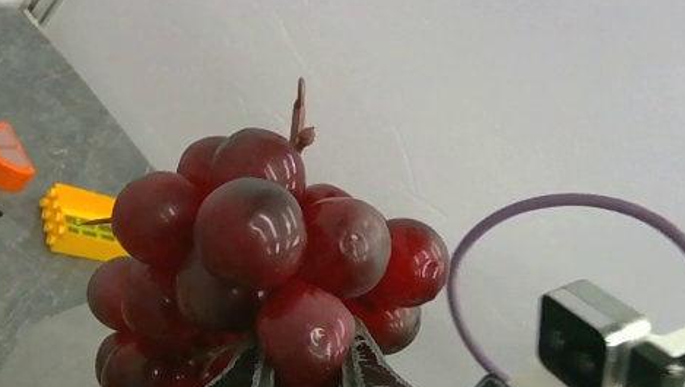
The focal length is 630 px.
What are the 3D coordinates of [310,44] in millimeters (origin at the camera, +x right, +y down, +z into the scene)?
(-40, -177, 776)

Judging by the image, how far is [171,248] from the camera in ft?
0.451

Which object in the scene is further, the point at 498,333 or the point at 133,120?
the point at 133,120

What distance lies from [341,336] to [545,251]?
2.136ft

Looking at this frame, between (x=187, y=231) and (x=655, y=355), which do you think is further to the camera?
(x=655, y=355)

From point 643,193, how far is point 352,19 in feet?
1.233

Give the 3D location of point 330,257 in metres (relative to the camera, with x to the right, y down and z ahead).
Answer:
(-0.003, 0.014, 0.131)

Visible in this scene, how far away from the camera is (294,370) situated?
0.116 m

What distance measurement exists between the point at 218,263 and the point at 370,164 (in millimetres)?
656

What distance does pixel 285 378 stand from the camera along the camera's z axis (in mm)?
117

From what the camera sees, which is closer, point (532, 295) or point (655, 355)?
point (655, 355)

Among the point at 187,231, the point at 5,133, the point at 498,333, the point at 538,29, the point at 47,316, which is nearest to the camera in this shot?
the point at 187,231

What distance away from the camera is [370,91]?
2.504ft

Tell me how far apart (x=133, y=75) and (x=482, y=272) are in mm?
527

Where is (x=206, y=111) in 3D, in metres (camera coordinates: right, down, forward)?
(-0.179, -0.106, 0.835)

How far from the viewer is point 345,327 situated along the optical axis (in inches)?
4.78

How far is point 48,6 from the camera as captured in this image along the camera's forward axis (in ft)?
2.871

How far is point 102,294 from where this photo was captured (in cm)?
15.5

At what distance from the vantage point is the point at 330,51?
770mm

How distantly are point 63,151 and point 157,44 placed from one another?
0.205 m

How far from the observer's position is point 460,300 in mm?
767

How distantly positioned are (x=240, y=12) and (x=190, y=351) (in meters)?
0.708

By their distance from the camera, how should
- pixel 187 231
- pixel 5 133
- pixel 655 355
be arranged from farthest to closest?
pixel 5 133
pixel 655 355
pixel 187 231
